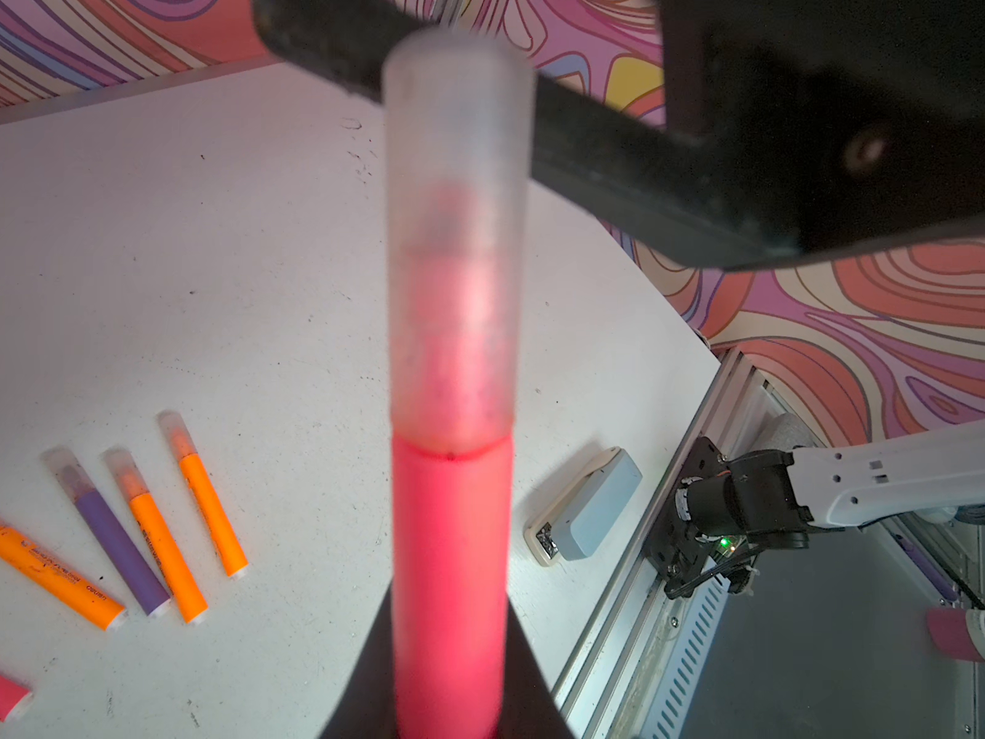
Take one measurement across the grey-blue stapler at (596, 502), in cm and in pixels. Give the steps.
Actual size ≈ 14.5 cm
Edge pixels: (538, 562), (635, 463)
Size in the image = √((635 - 538)² + (562 - 463)²) = 139 px
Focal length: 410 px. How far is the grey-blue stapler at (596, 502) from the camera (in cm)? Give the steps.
Depth = focal length · actual size / size in the image = 410 · 14.5 / 139 = 42.8 cm
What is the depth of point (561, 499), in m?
0.445
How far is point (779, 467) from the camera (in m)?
0.391
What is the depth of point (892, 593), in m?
0.602
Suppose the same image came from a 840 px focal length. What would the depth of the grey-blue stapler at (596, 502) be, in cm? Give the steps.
Depth = focal length · actual size / size in the image = 840 · 14.5 / 139 = 87.6 cm
